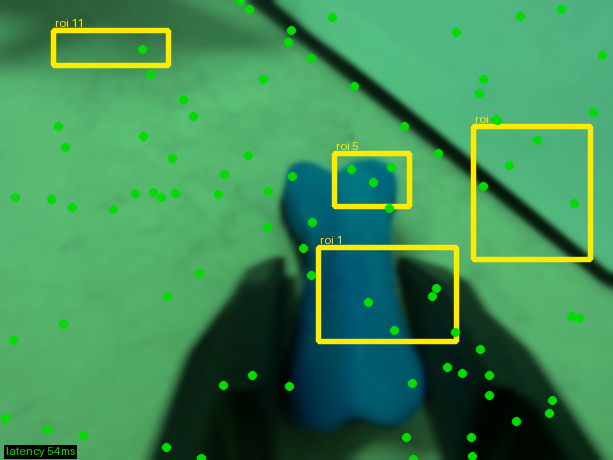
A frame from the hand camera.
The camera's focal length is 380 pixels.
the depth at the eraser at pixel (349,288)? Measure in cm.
8.5 centimeters.
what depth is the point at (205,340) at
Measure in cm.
Somewhere near 6.8 centimeters.
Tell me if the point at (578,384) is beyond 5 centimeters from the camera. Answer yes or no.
Yes
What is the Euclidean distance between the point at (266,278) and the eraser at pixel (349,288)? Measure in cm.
Roughly 1.9 centimeters in a straight line.
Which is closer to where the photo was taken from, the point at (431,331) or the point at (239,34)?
That's the point at (431,331).
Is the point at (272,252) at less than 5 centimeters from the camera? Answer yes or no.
No
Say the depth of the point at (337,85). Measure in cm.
Looks like 17.1 centimeters.
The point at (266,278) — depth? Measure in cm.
8.4 centimeters or so.
